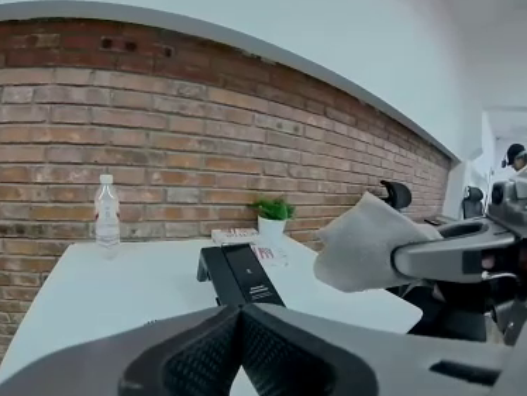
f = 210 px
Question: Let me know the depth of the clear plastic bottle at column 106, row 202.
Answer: 0.490 m

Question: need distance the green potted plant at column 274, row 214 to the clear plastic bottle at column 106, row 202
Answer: 0.539 m

